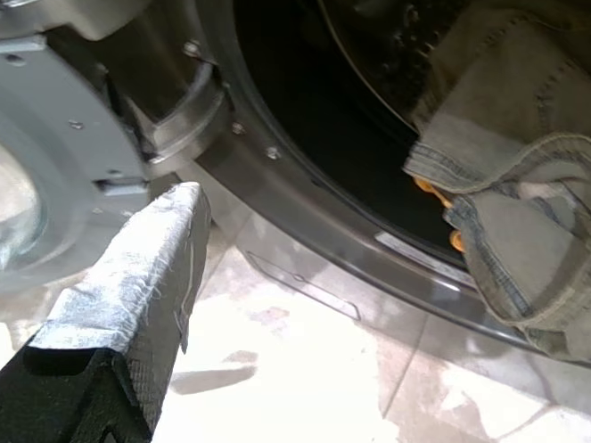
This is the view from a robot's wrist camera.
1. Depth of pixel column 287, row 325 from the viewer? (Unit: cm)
It's roughly 90.4 cm from the lens.
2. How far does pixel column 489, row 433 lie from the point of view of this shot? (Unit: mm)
Around 798 mm.
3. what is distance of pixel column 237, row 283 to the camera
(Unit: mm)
Roughly 942 mm.
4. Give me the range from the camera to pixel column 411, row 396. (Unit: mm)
It's 835 mm away.
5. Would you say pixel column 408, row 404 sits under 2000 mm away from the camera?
Yes.
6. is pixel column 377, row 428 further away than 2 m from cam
No.
